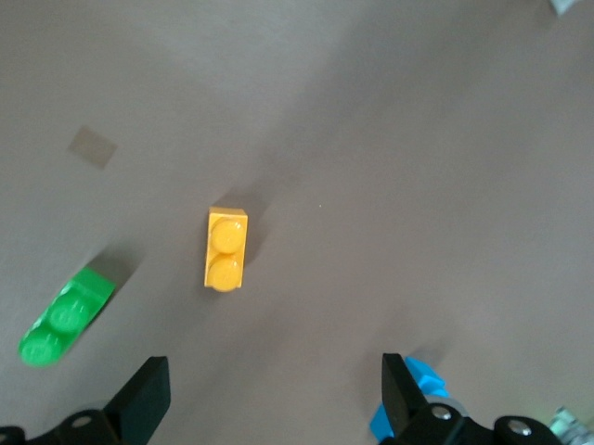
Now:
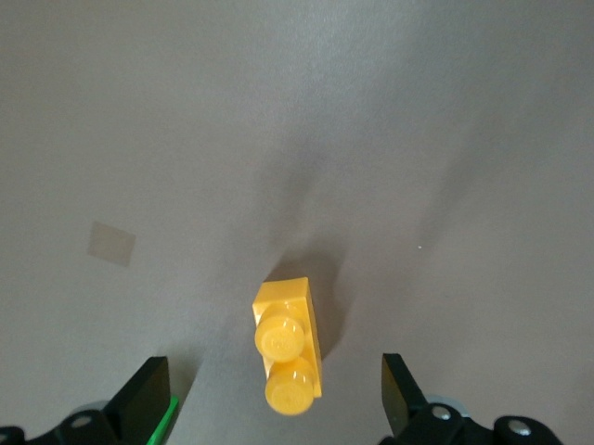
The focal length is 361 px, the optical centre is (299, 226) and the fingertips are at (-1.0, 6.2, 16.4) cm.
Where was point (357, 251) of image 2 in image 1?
[281, 199]
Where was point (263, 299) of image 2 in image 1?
[217, 213]
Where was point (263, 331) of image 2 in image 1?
[218, 229]
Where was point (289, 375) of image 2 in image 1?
[228, 262]
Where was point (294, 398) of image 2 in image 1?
[228, 277]
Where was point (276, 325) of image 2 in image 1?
[228, 226]
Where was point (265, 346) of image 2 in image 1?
[218, 238]
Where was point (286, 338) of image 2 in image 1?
[233, 236]
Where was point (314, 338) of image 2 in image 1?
[244, 248]
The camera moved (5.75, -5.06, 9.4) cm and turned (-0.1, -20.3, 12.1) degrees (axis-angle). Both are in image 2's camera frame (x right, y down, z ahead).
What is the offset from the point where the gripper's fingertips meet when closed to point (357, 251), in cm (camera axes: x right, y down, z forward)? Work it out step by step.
In image 1: (281, 199)
Lens distortion: small
With the camera's turn undone = (281, 199) rotated by (0.1, 20.3, -12.1) degrees = (406, 188)
Parallax in y = 188 - 251 = -63 px
Pixels from centre = 188 - 226 = -38 px
Depth = (focal length * move down - pixels from centre * move ahead) / parallax = (361 * (-5.06) - (-38) * 9.4) / (-63) = (-1826.66 - (-357.2)) / (-63) = -1469.46 / (-63) = 23.3 cm
Right of the camera = (x - centre x) * depth / focal length = (357 - 299) * 23.3 / 361 = 3.7 cm
Down from the camera = (y - centre y) * depth / focal length = (251 - 226) * 23.3 / 361 = 1.6 cm
From the fingertips = (right, down, depth) - fingertips = (3.7, 1.6, 23.3) - (-1.0, 6.2, 16.4) = (4.7, -4.6, 6.9) cm
Between the fingers? no
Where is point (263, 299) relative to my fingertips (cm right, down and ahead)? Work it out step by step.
In image 1: (217, 213)
Lens distortion: small
With the camera's turn undone = (217, 213) rotated by (0.1, 20.3, -12.1) degrees = (345, 216)
Parallax in y = 216 - 299 = -83 px
Pixels from centre = 216 - 226 = -10 px
Depth = (focal length * move down - pixels from centre * move ahead) / parallax = (361 * (-5.06) - (-10) * 9.4) / (-83) = (-1826.66 - (-94)) / (-83) = -1732.66 / (-83) = 20.9 cm
Right of the camera = (x - centre x) * depth / focal length = (263 - 299) * 20.9 / 361 = -2.1 cm
Down from the camera = (y - centre y) * depth / focal length = (299 - 226) * 20.9 / 361 = 4.2 cm
From the fingertips = (right, down, depth) - fingertips = (-2.1, 4.2, 20.9) - (-1.0, 6.2, 16.4) = (-1.1, -2.0, 4.5) cm
Between the fingers? no
